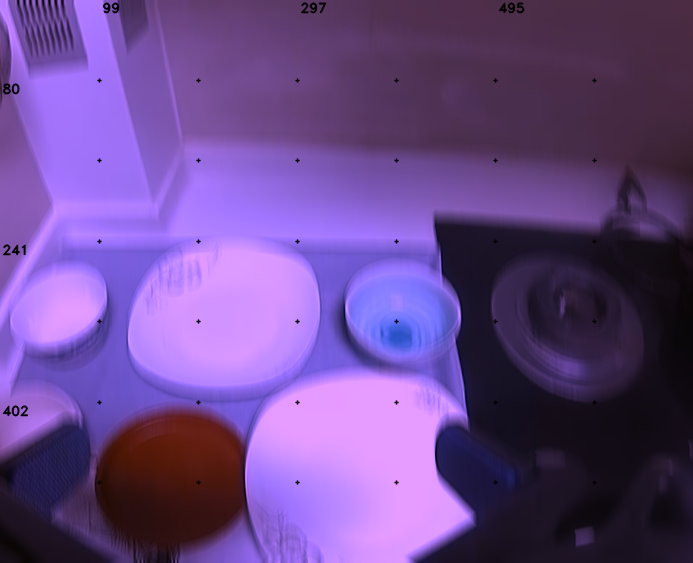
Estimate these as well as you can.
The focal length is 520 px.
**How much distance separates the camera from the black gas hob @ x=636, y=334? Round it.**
~57 cm

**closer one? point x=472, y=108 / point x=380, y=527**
Point x=380, y=527

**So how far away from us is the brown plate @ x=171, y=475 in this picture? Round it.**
~44 cm

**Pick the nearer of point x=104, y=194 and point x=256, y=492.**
Point x=256, y=492

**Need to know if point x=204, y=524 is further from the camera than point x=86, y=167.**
No

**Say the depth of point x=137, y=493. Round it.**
~42 cm

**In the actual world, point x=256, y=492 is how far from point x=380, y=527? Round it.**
~11 cm

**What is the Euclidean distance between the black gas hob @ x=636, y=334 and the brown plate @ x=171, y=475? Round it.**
~53 cm

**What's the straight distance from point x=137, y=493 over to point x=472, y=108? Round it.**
~60 cm

